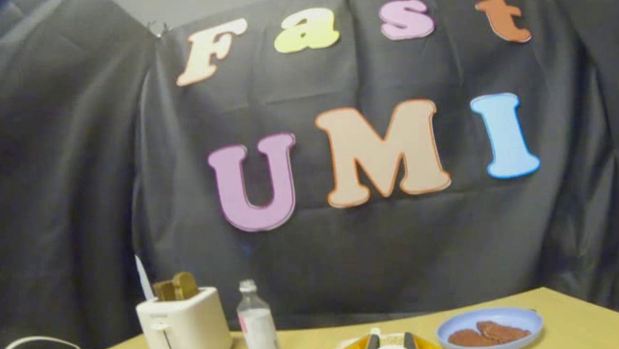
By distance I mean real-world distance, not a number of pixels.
Q: Between point (260, 229) and point (201, 100), how far is it?
A: 22.5in.
Q: Estimate the distance from the camera to point (394, 259).
A: 32.8in.
Q: I'd like the distance from the camera to point (260, 229).
A: 37.1in.
Q: How far is point (201, 100) from me, looking through this camera?
A: 42.1in.
Q: Work out how far point (403, 98) is from the camera's viewpoint.
A: 35.7in.
Q: Which is closer: point (257, 115), point (351, 305)?
A: Point (351, 305).
Q: How far back from the lens is point (316, 116)?
A: 37.7in.
Q: Determine the distance from point (316, 116) to point (394, 259).
A: 21.5in.
